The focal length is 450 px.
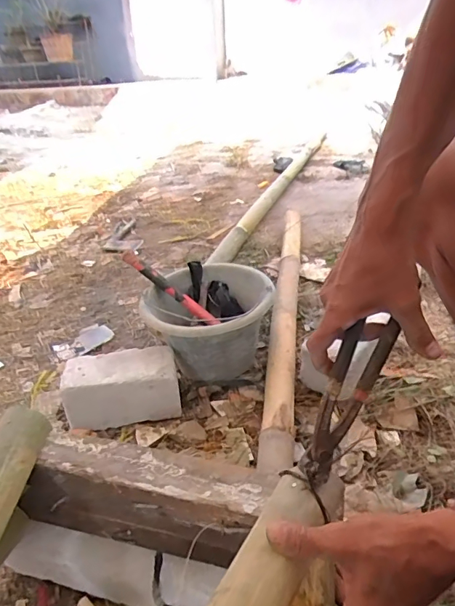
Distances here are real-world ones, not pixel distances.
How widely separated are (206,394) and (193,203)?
1.248 metres

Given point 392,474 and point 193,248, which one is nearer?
point 392,474

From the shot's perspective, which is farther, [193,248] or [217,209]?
[217,209]

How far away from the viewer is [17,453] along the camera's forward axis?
47.9cm

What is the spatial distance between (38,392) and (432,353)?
2.491 ft

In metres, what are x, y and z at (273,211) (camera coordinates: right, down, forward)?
(0.178, -0.352, 1.736)

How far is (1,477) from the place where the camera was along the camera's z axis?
44.9 cm

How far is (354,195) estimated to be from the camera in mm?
1959

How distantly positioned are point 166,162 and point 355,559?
268.9cm

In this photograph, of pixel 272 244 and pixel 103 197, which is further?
pixel 103 197

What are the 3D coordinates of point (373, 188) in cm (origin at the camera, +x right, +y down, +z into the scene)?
(13.1, -10.3, 40.4)

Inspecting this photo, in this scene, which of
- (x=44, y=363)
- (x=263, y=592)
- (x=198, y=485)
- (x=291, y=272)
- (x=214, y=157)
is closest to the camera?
(x=263, y=592)

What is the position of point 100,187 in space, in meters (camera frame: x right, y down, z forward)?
(-0.649, -0.589, 2.302)

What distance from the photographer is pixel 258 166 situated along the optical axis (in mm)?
2576

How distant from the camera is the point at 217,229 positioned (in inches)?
63.84

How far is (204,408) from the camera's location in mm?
842

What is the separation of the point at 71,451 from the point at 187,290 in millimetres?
534

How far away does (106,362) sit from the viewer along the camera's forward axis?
83.2cm

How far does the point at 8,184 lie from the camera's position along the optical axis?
252.2cm

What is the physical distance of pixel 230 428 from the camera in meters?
0.807

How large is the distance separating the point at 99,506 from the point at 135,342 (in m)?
0.575

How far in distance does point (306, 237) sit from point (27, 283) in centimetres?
89.3

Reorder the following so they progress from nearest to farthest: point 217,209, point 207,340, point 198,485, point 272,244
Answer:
point 198,485 < point 207,340 < point 272,244 < point 217,209
